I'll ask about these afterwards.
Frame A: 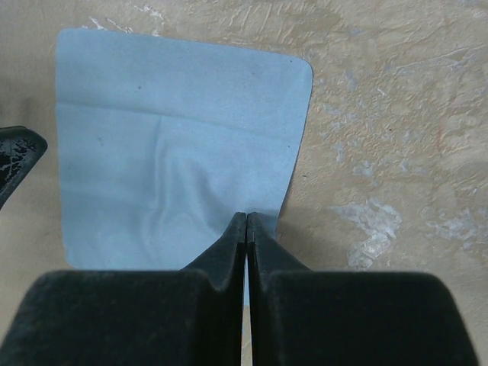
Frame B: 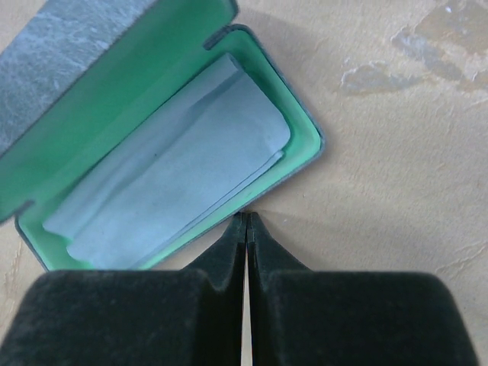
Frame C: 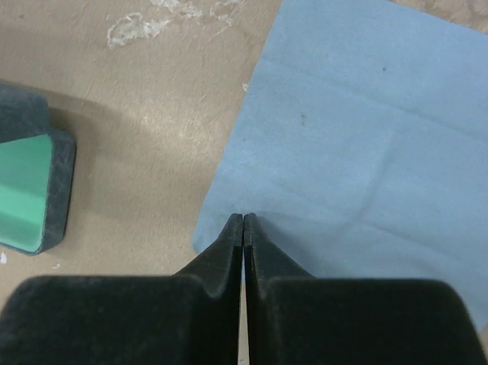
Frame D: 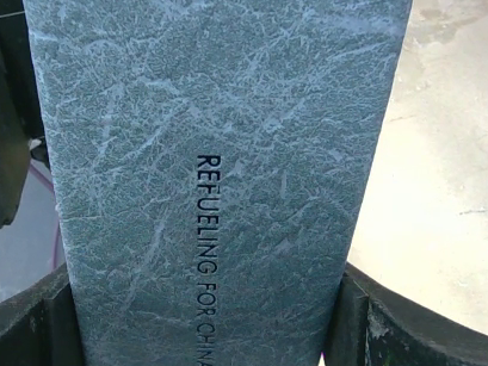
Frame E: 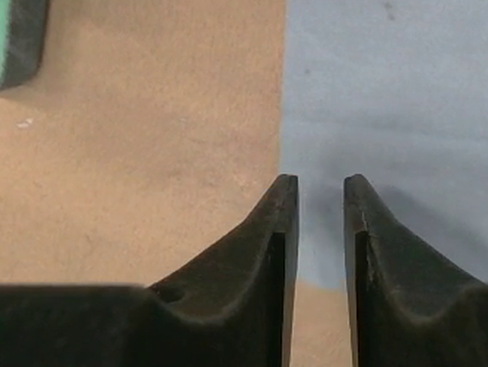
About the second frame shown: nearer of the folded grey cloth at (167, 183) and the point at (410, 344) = the point at (410, 344)
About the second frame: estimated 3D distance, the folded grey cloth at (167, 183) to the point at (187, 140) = 2.4 centimetres
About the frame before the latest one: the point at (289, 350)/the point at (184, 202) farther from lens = the point at (289, 350)
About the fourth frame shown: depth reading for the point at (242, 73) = 8.6 centimetres
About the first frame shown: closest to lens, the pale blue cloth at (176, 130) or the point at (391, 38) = the point at (391, 38)
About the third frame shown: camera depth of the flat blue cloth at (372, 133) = 13.7 centimetres
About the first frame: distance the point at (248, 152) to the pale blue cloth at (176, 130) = 3.9 centimetres
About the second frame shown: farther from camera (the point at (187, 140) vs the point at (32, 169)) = the point at (187, 140)
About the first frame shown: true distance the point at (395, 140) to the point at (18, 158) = 15.5 centimetres
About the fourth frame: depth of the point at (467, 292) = 36.4 centimetres
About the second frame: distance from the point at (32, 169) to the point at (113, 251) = 6.0 centimetres
